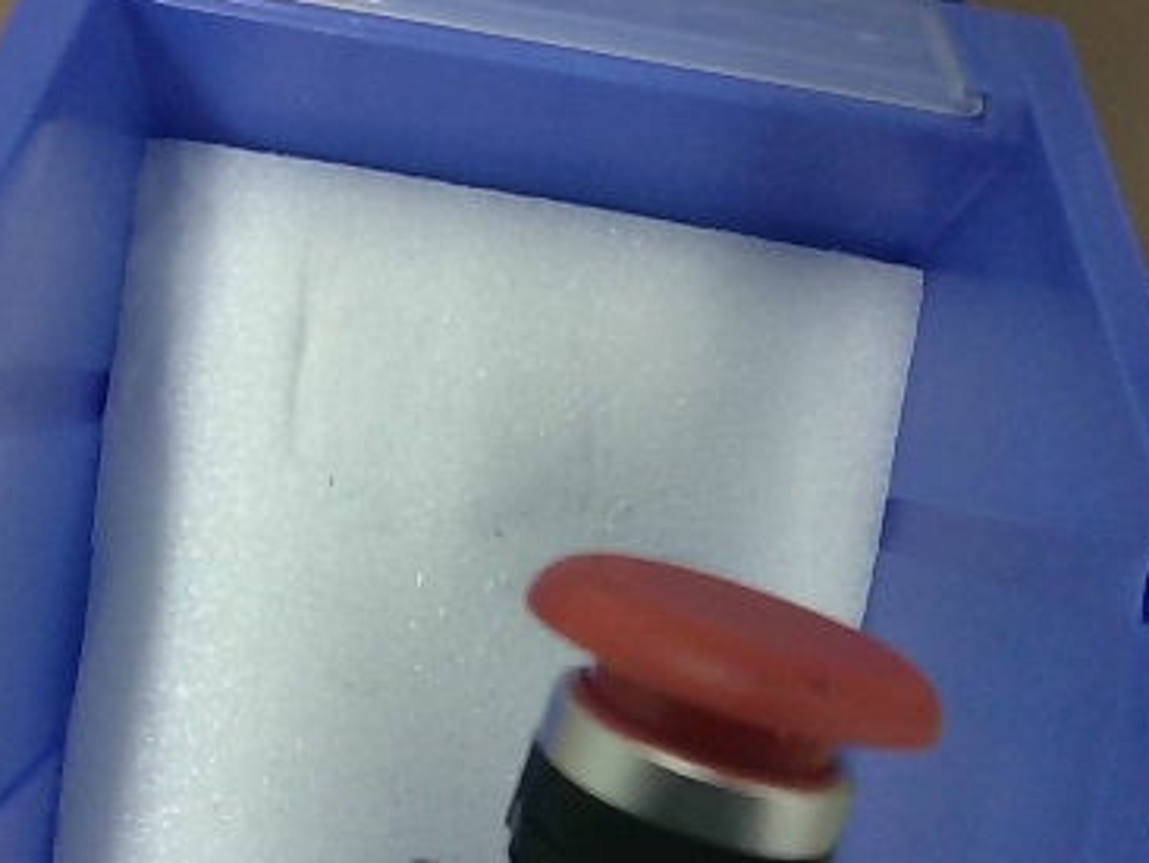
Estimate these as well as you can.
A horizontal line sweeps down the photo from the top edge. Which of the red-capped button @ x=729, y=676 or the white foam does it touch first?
the white foam
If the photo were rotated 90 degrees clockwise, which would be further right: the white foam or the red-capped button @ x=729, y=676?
the white foam
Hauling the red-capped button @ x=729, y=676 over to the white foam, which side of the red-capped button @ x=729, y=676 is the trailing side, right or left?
right
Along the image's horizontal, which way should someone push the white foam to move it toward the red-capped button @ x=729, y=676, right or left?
right
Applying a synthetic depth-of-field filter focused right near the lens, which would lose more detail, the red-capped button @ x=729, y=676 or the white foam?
the white foam
